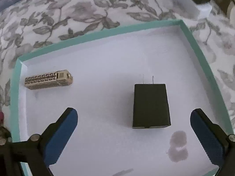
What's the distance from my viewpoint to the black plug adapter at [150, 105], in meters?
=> It's about 0.144 m away.
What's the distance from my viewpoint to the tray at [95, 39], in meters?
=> It's about 0.198 m away.
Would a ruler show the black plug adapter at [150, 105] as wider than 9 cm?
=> Nope.
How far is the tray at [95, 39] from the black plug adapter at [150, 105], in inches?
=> About 5.0 in.
